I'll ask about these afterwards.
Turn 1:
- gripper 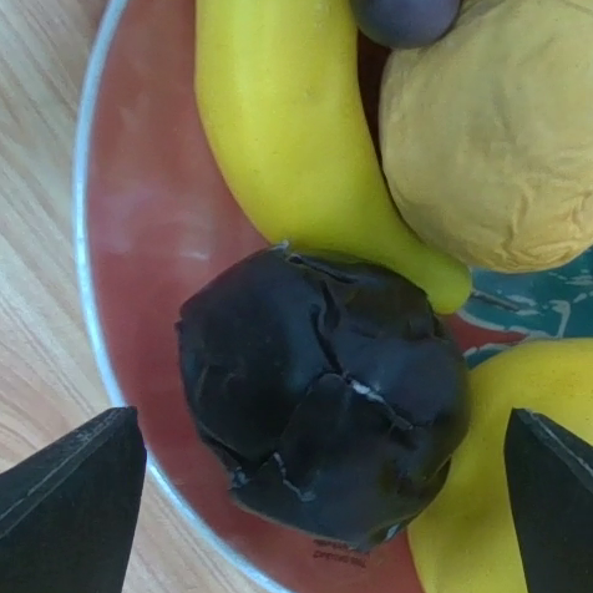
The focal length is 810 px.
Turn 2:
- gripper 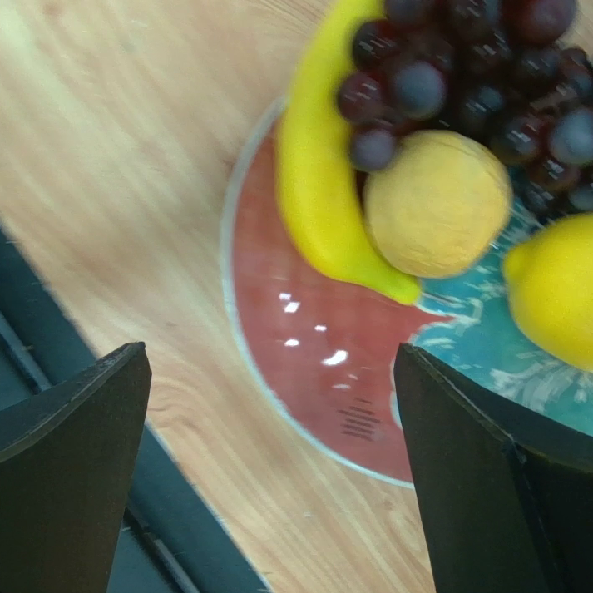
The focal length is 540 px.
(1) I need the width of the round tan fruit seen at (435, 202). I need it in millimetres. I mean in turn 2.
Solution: Around 57 millimeters
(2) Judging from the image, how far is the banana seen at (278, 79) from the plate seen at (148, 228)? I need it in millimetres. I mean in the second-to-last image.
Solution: Around 48 millimeters
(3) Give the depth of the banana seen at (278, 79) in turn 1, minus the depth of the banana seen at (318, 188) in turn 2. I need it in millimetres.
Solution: -72 millimeters
